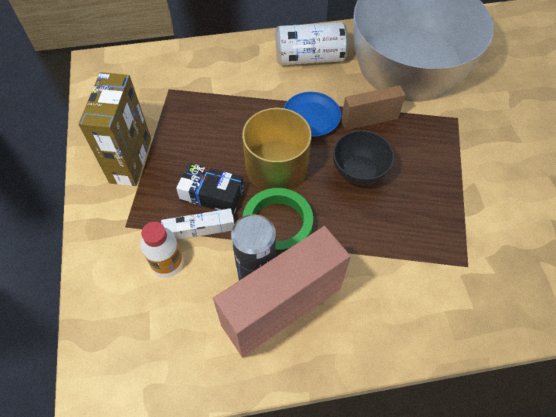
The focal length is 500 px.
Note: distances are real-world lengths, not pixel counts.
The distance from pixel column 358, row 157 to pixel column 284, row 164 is 15.5 cm.
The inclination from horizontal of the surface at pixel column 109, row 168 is 90°.
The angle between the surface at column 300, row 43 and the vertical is 45°.
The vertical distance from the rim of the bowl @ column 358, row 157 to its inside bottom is 4.0 cm.
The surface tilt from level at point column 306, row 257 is 0°.
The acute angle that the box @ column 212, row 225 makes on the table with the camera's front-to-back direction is 78°.
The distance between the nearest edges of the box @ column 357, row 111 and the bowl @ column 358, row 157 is 3.6 cm.
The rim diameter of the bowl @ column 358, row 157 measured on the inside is 8.8 cm.
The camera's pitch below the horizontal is 60°.
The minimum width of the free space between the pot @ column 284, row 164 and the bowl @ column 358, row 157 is 3.7 cm.
